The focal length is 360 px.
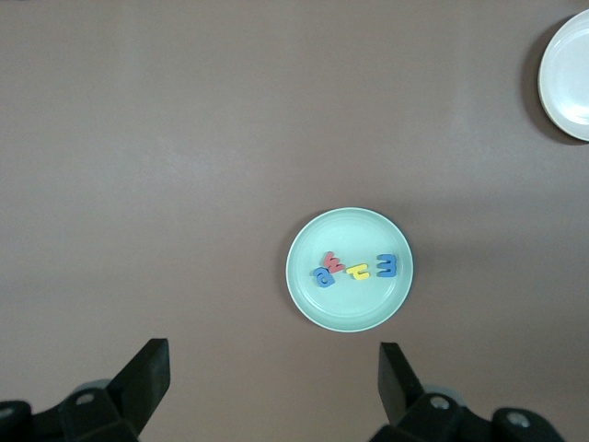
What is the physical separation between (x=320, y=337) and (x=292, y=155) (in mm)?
304

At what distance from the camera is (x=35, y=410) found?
1.972 ft

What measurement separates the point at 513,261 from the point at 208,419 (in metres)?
0.581

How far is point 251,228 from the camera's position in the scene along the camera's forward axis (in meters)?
0.575

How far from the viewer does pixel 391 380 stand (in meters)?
0.129

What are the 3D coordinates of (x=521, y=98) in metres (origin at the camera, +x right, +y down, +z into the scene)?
(0.356, -0.200, 0.561)

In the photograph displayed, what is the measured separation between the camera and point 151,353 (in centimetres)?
13.4

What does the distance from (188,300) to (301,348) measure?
204 millimetres

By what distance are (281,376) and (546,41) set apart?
68.5 cm

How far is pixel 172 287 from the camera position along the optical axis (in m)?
0.584

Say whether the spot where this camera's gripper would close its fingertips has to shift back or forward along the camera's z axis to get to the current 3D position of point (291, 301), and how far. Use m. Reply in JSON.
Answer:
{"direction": "forward", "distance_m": 0.425}

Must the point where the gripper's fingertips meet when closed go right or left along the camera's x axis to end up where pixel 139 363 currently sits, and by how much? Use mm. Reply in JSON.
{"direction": "left", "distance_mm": 46}

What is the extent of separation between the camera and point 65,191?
564 millimetres

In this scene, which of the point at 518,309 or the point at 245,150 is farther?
the point at 518,309

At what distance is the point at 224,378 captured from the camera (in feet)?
1.973

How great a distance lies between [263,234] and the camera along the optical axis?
57.7 cm

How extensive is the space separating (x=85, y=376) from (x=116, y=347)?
0.075 metres

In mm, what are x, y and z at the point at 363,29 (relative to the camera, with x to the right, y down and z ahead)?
(101, -300, 546)

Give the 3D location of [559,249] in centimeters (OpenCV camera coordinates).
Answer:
(43.5, 4.0, 58.8)

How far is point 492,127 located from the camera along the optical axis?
565mm

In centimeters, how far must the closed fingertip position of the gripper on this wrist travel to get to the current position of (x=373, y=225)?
43.0

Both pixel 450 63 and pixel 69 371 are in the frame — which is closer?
pixel 450 63

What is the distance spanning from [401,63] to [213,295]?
47.4 cm

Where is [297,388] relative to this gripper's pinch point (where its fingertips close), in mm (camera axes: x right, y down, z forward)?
(11, 216, 441)
